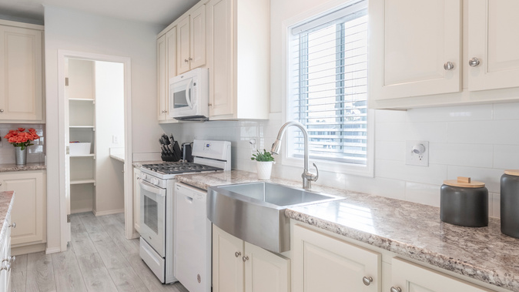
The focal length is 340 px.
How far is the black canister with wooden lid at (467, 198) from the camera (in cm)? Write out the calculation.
Edge pixels: (464, 176), (464, 226)
Physical size ~ 18.1 cm
Size in pixels = 226 - 176 = 50 px
Depth = focal length * physical size / size in pixels = 340 * 18.1 / 50 = 123.1 cm
